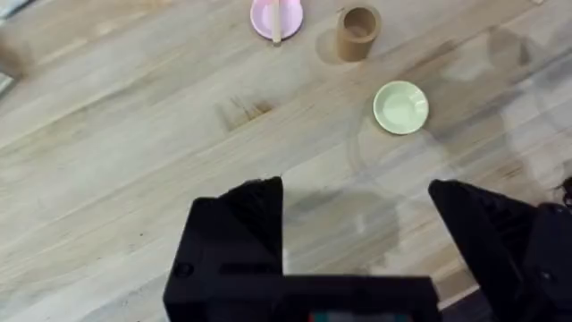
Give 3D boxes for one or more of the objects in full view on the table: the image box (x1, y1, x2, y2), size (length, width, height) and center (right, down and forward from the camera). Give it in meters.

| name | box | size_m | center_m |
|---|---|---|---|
| brown cardboard tube | [337, 4, 382, 62] | [0.065, 0.056, 0.058] | [0.098, -0.178, 0.469] |

